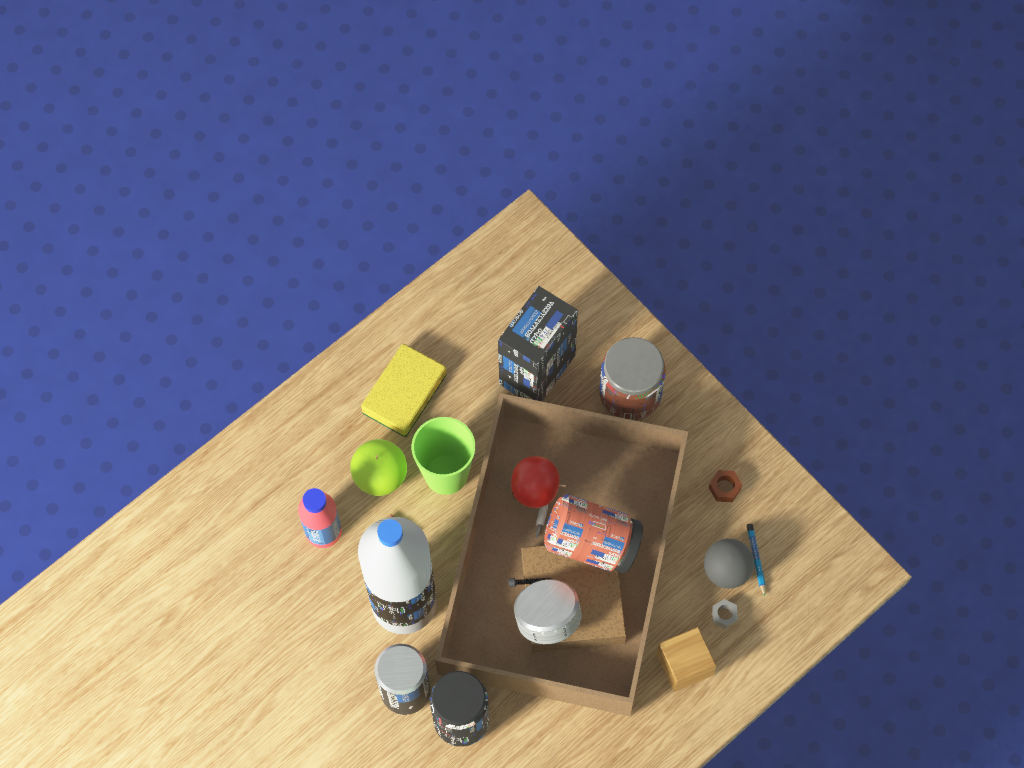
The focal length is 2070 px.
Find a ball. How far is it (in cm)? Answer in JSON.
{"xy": [729, 563], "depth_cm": 273.0}
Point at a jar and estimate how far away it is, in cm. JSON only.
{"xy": [593, 534], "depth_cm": 267.8}
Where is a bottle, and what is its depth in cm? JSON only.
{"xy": [319, 518], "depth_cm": 271.3}
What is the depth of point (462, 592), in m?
2.782
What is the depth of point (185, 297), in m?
3.774
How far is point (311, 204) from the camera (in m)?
3.842
